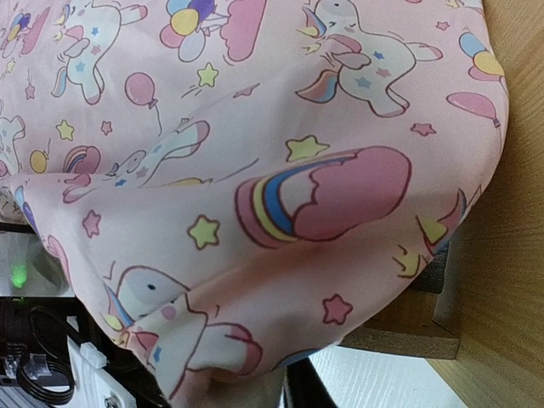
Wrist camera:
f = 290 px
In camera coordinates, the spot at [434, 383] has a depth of 6.8 inches.
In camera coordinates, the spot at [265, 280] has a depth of 2.4 inches.
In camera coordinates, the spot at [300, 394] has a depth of 2.5 inches.
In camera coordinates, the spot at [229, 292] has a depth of 2.4 inches.
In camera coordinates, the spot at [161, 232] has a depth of 2.5 inches.
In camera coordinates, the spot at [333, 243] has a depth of 2.5 inches.
